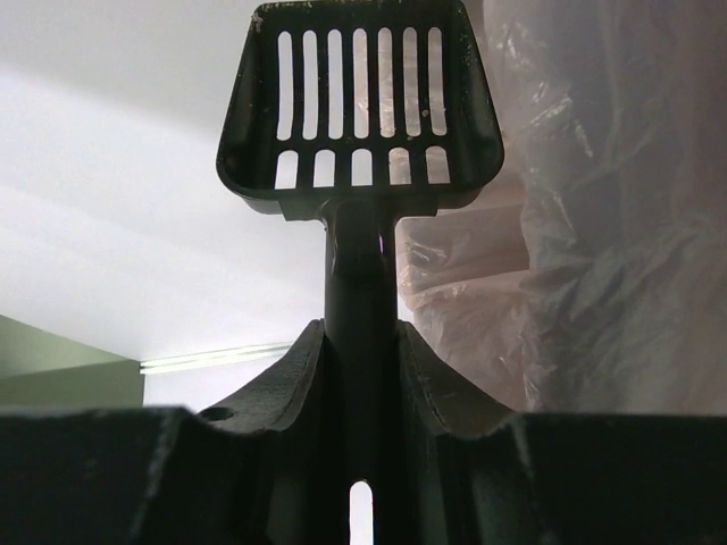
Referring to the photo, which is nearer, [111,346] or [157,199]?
[157,199]

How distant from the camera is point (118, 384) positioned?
1155 mm

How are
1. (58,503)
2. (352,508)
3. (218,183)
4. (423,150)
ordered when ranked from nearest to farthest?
(58,503), (352,508), (423,150), (218,183)

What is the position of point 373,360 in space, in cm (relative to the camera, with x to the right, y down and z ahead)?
(0.3, 2.4, 11.9)

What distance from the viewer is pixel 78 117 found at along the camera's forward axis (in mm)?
406

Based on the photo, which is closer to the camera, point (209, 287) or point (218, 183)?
point (218, 183)

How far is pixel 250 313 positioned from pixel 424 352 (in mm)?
845

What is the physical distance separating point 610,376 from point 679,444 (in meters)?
0.191

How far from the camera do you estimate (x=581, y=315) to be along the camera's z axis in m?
0.207

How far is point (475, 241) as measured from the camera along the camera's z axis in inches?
10.52

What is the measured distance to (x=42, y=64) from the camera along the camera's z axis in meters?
0.353

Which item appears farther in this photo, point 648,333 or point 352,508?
point 648,333

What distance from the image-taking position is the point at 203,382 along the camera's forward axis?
113.3cm

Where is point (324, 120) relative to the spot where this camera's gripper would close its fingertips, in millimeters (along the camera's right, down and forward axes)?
(-14, -79, 33)

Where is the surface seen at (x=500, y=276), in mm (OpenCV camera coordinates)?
(77, 2, 245)

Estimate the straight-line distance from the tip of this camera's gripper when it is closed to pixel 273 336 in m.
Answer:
0.946

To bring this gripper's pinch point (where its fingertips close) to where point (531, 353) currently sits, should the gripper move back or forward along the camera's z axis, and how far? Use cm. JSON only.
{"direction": "forward", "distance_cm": 6.2}

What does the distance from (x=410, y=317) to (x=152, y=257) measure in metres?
0.512

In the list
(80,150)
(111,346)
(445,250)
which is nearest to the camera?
(445,250)

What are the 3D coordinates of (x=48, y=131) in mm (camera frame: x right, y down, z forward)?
(-298, -134, 419)

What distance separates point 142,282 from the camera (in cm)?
73.5

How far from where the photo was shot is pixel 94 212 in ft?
1.789

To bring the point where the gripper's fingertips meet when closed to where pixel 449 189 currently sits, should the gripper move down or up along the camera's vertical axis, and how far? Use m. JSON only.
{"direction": "up", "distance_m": 0.045}

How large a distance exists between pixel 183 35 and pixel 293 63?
8.01 inches

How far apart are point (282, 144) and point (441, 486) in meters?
0.151

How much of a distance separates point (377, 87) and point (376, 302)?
0.104 m

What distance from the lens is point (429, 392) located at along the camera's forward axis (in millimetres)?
84
